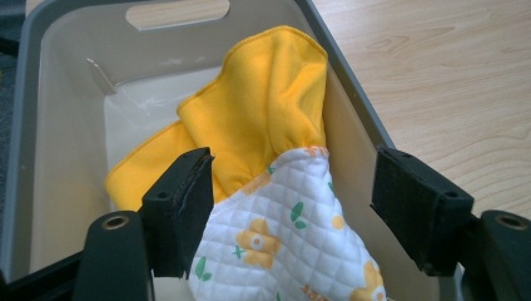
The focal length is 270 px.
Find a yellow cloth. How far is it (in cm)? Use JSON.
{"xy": [251, 116], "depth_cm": 16.5}
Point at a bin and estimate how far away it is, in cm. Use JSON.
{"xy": [108, 75], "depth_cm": 24.3}
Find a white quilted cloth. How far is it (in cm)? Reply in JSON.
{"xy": [282, 252], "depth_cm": 15.8}
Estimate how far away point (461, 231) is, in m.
0.070
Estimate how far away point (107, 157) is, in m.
0.229
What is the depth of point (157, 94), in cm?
25.9
